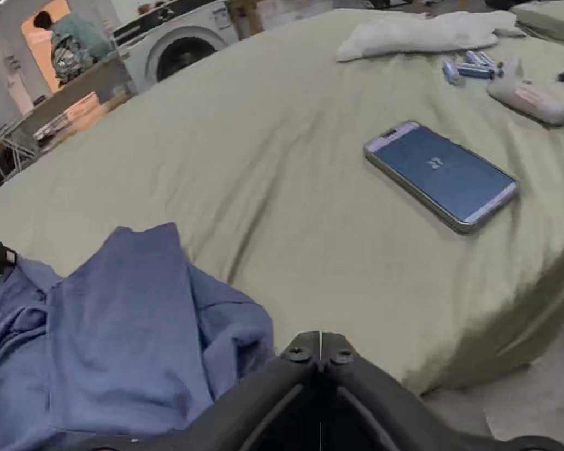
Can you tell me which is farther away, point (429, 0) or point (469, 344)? Point (429, 0)
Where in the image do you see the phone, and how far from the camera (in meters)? (437, 173), 0.247 m
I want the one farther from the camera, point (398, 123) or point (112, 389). Point (398, 123)
